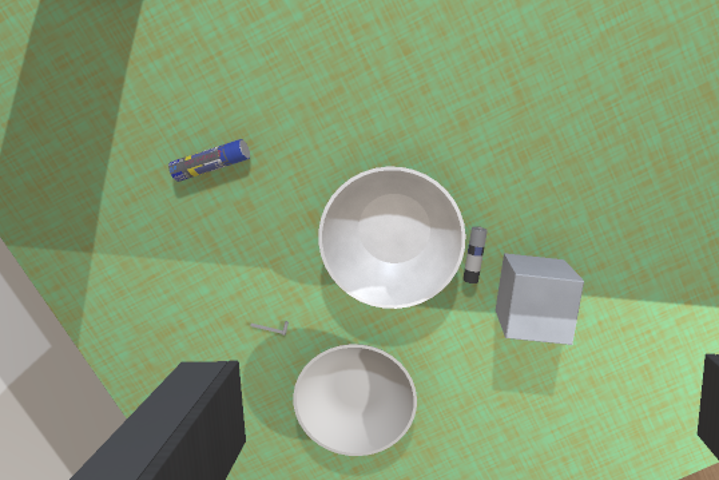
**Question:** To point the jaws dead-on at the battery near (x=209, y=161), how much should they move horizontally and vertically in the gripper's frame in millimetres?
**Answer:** left by 192 millimetres and up by 20 millimetres

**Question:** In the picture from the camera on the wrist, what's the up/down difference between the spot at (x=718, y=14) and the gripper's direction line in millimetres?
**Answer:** up by 142 millimetres

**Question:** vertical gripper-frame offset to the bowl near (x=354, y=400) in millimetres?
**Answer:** down by 215 millimetres

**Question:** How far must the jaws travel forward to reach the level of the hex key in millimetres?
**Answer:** 323 millimetres

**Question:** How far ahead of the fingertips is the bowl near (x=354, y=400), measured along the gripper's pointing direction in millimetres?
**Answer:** 322 millimetres

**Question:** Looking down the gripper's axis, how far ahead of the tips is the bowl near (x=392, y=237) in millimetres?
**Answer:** 322 millimetres

